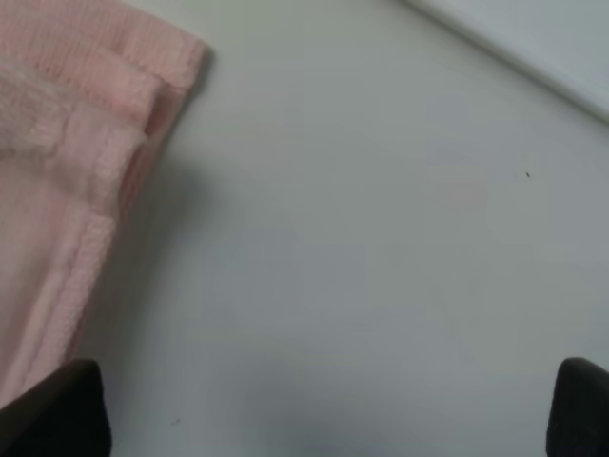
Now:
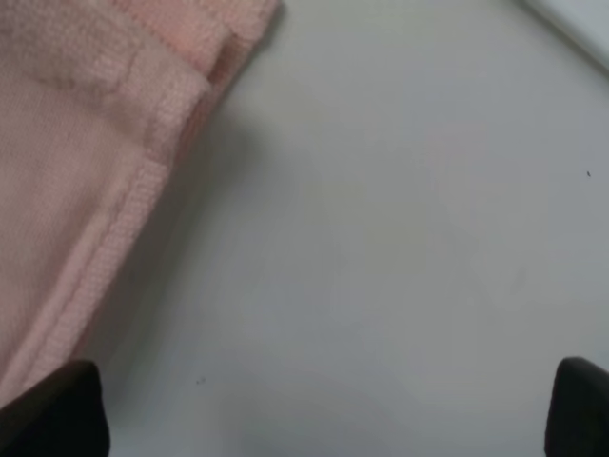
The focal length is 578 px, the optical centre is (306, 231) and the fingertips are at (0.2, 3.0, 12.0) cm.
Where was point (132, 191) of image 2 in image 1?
[83, 247]
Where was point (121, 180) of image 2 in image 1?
[70, 237]
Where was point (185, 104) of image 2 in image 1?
[120, 158]
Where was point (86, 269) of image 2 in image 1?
[47, 327]
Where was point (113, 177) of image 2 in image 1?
[63, 235]
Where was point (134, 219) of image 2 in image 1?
[87, 273]
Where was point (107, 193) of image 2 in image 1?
[58, 251]
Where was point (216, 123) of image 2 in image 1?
[161, 167]
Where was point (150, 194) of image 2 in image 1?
[100, 247]
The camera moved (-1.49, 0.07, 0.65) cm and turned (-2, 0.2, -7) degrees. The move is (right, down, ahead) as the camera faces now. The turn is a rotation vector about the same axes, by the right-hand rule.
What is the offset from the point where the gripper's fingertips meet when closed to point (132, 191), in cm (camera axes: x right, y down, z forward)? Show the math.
Same point in image 1: (83, 247)
Lens distortion: small
With the camera's turn undone = (83, 247) rotated by (2, -0.2, 7) degrees = (82, 199)
Shift in x = 82 − 132 = -50 px
Pixels from centre = 82 − 306 = -224 px
Depth = (focal length × move right − pixels from centre × move ahead) / shift = (578 × (-1.49) − (-224) × 0.65) / (-50) = (-861.22 − (-145.6)) / (-50) = -715.62 / (-50) = 14.3 cm
Right of the camera = (x − centre x) × depth / focal length = (132 − 306) × 14.3 / 578 = -4.3 cm
Down from the camera = (y − centre y) × depth / focal length = (191 − 231) × 14.3 / 578 = -1.0 cm
From the fingertips = (right, down, depth) − fingertips = (-4.3, -1.0, 14.3) − (0.2, 3.0, 12.0) = (-4.5, -4.0, 2.3) cm
Would the fingertips close on that exact spot? no
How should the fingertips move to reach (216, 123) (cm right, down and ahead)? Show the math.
Same point in image 1: (161, 167)
Lens distortion: small
With the camera's turn undone = (161, 167) rotated by (2, -0.2, 7) degrees = (168, 129)
Shift in x = 168 − 216 = -48 px
Pixels from centre = 168 − 306 = -138 px
Depth = (focal length × move right − pixels from centre × move ahead) / shift = (578 × (-1.49) − (-138) × 0.65) / (-48) = (-861.22 − (-89.7)) / (-48) = -771.52 / (-48) = 16.1 cm
Right of the camera = (x − centre x) × depth / focal length = (216 − 306) × 16.1 / 578 = -2.5 cm
Down from the camera = (y − centre y) × depth / focal length = (123 − 231) × 16.1 / 578 = -3.0 cm
From the fingertips = (right, down, depth) − fingertips = (-2.5, -3.0, 16.1) − (0.2, 3.0, 12.0) = (-2.7, -6.0, 4.1) cm
Would the fingertips close on that exact spot? no
